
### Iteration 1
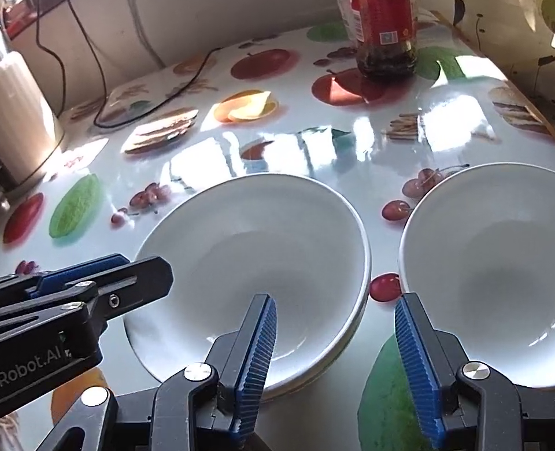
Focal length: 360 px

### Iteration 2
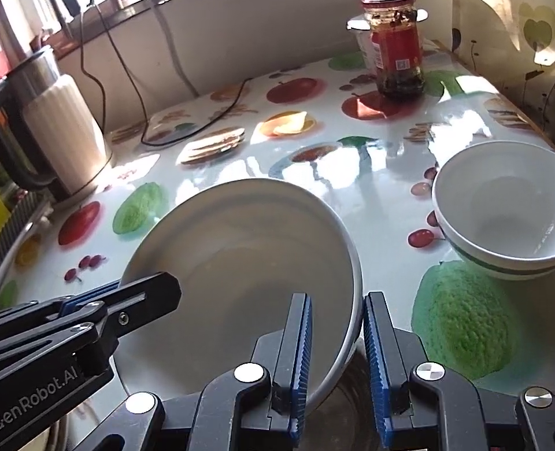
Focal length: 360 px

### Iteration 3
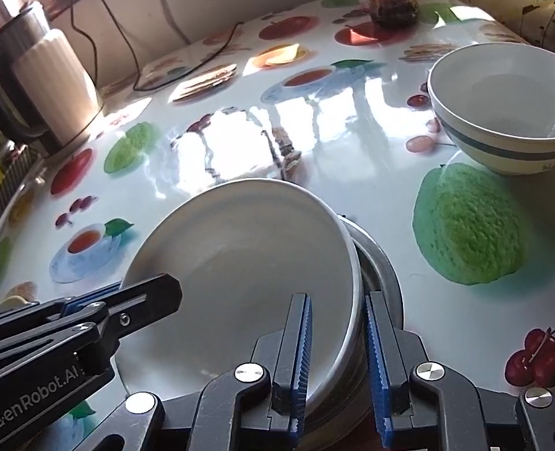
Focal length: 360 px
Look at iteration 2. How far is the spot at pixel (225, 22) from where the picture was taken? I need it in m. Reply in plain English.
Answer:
Roughly 0.579 m.
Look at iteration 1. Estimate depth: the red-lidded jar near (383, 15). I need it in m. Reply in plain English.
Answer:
Approximately 0.274 m.
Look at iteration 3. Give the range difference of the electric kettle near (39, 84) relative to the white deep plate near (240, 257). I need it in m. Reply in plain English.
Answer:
0.232 m more distance.
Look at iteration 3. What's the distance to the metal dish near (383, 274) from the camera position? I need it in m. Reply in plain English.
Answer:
0.146 m.
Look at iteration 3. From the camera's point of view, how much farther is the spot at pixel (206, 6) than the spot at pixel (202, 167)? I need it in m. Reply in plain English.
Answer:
The spot at pixel (206, 6) is 0.258 m farther back.
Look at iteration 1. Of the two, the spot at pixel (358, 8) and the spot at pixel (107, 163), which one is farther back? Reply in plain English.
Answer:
The spot at pixel (107, 163) lies farther out.
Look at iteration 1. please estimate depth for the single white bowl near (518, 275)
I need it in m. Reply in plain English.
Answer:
Around 0.150 m.
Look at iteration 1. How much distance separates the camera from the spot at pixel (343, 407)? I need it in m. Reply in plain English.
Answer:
0.160 m or so.
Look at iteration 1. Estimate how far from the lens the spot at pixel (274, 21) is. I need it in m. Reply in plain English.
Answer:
I'd estimate 0.512 m.
